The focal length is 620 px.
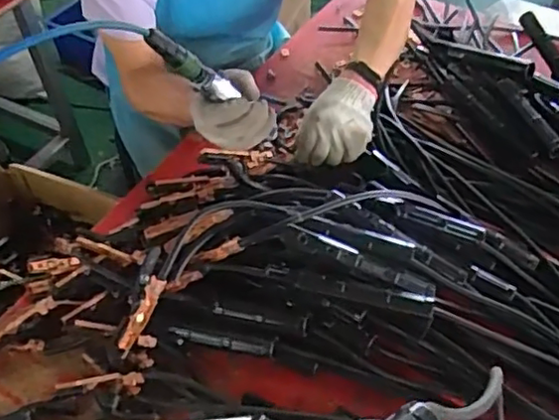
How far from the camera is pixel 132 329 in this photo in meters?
0.74

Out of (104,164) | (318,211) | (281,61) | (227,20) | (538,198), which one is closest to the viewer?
(318,211)

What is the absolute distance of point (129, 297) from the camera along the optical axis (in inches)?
31.04

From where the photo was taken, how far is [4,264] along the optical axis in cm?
120.8

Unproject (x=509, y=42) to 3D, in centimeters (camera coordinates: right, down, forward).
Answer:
(45.7, -33.3, 122.1)

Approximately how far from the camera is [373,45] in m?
1.01

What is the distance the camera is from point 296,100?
1.08 metres

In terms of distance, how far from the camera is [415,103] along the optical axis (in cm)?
104.1

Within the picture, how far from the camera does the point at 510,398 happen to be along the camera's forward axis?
705mm

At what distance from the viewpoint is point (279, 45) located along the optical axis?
1237mm

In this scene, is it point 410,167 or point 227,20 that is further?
point 227,20

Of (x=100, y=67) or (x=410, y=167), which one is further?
(x=100, y=67)

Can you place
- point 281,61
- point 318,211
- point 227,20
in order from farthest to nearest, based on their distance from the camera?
point 281,61 > point 227,20 > point 318,211

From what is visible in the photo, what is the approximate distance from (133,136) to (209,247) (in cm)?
52.4

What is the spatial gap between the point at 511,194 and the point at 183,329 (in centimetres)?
50.9

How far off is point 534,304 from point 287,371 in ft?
1.03

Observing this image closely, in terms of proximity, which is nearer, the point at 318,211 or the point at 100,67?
the point at 318,211

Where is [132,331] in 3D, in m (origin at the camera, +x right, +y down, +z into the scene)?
(-0.171, 0.141, 0.737)

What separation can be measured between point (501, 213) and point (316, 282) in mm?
351

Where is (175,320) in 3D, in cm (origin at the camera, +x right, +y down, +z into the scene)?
(-12.7, 13.4, 76.7)

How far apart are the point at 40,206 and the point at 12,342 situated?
48.2 centimetres

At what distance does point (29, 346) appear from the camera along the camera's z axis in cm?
80.9

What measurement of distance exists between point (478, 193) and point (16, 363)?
67.7 centimetres
